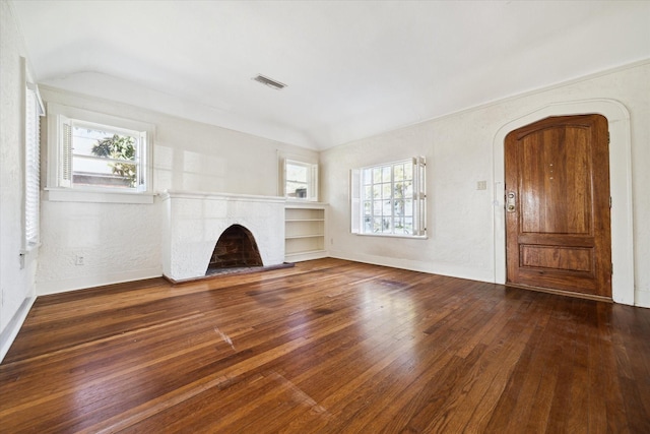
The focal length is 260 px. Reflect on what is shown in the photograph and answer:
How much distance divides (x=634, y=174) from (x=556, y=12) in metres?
1.80

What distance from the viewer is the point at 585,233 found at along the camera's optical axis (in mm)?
2947

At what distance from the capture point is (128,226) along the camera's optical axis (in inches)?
144

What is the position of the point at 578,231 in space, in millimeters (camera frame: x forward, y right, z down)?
(2990, 2921, 164)

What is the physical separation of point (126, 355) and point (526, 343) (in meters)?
2.79

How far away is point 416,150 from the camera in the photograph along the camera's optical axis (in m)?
4.41

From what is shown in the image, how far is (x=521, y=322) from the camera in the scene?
2252 millimetres

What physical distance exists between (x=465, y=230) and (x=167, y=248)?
14.3ft

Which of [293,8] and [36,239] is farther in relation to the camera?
[36,239]

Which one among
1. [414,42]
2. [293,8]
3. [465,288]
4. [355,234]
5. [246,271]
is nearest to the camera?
[293,8]

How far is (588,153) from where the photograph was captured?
293 centimetres

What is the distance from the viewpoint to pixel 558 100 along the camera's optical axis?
312 centimetres

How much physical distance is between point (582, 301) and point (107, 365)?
432 centimetres

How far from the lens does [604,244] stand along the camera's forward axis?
282 cm

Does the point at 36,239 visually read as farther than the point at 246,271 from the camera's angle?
No

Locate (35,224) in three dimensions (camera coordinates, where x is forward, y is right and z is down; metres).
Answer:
(2.79, -3.12, 0.08)

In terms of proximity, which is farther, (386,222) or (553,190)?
(386,222)

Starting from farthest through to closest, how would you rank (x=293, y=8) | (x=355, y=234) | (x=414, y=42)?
1. (x=355, y=234)
2. (x=414, y=42)
3. (x=293, y=8)

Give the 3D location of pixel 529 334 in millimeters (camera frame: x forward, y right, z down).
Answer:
(2016, 1590, 915)

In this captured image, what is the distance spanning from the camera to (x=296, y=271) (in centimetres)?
436

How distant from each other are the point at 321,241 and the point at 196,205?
2.95 metres

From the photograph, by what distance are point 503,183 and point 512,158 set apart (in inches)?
13.5

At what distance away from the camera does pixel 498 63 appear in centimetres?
315
